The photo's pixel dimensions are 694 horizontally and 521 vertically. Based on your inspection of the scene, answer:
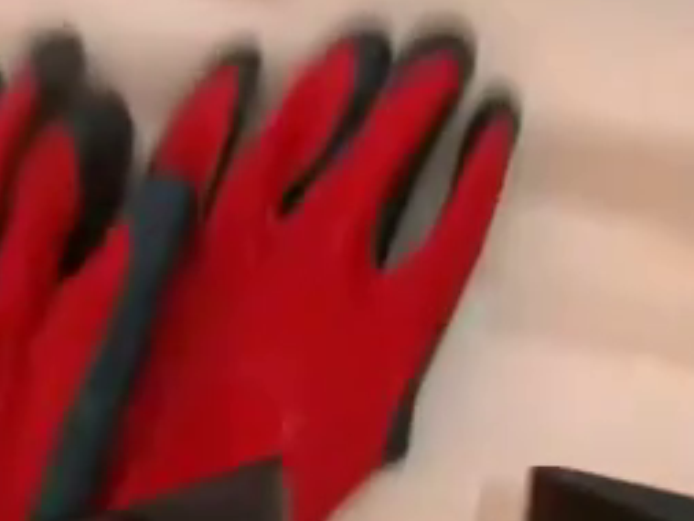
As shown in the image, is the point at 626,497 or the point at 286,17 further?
the point at 286,17

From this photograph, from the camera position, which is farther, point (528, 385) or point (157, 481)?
point (528, 385)

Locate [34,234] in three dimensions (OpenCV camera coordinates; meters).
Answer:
(-0.082, -0.006, 0.233)

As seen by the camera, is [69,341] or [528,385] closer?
[69,341]

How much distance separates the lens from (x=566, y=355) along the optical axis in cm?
25.7

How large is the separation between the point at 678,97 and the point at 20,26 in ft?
0.648

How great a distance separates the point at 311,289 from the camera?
0.238 m

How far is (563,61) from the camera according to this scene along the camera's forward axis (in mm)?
274

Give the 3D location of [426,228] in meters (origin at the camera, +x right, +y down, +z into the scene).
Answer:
(0.023, -0.009, 0.260)

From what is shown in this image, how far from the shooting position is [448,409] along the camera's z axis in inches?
9.94

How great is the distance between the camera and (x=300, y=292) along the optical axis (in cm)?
23.9

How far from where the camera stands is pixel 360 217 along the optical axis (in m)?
0.241

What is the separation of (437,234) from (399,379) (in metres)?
0.040

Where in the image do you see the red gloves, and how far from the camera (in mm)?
(108,303), 229 mm

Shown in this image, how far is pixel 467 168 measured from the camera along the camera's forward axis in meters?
0.247

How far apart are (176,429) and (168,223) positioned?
0.177ft

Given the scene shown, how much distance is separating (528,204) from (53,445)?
0.149 meters

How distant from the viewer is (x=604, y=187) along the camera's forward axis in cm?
26.7
